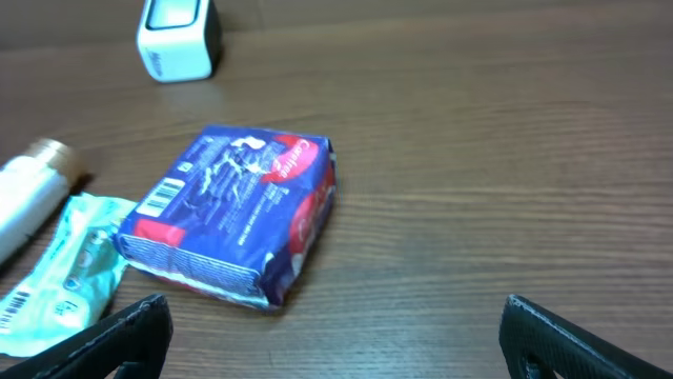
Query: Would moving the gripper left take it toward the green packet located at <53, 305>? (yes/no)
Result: yes
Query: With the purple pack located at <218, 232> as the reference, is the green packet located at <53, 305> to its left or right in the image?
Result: left
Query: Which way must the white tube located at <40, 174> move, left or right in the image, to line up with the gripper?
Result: right
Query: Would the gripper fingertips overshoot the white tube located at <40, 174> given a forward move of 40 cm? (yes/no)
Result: yes
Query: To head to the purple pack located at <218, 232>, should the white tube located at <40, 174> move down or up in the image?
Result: down
